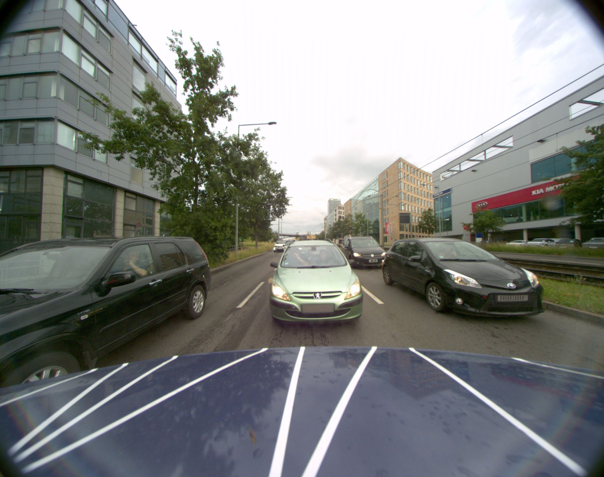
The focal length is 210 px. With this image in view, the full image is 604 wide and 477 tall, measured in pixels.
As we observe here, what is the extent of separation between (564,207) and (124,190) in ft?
134

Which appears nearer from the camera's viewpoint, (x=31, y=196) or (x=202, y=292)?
(x=202, y=292)

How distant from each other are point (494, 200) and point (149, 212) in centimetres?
5333

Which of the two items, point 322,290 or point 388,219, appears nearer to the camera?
point 322,290

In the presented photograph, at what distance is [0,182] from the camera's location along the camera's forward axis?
1577 centimetres

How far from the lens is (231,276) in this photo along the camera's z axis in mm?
9953

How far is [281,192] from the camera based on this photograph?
2757 centimetres

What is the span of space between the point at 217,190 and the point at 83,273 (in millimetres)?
8658

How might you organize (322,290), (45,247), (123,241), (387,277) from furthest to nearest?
(123,241) > (45,247) > (387,277) > (322,290)

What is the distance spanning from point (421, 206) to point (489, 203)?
41.2m

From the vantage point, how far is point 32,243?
49.6ft

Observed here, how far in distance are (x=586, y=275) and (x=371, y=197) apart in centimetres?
2018

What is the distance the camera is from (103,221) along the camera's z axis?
18.8m

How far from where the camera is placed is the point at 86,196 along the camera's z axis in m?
17.5

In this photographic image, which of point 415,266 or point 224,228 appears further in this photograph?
point 224,228

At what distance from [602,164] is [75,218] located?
1603 inches

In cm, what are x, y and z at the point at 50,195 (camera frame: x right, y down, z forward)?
(-1803, -319, 1512)

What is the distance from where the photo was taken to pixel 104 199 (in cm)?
1908

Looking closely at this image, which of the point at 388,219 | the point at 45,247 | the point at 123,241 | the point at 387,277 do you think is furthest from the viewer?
the point at 388,219

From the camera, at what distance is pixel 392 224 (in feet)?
229

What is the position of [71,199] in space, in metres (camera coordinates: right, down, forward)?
(-17.96, -3.18, 16.46)

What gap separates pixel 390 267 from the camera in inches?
247

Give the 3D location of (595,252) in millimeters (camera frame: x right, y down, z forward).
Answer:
(24886, 950, 18036)
